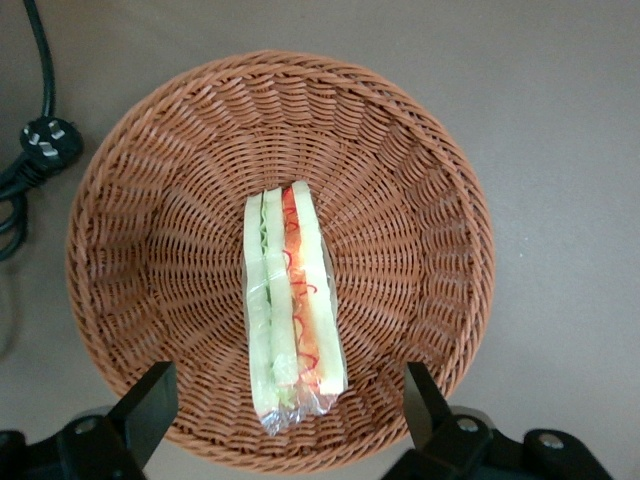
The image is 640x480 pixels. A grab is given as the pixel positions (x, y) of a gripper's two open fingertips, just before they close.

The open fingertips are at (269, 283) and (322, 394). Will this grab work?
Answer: No

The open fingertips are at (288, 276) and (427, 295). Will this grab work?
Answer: No

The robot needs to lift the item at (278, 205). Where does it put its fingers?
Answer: [[236, 357], [357, 322]]

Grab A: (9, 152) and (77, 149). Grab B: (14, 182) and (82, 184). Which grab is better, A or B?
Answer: A

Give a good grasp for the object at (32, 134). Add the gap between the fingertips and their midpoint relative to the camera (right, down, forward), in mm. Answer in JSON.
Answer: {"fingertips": [[5, 123], [87, 165]], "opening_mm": 65, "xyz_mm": [-205, -75, 287]}

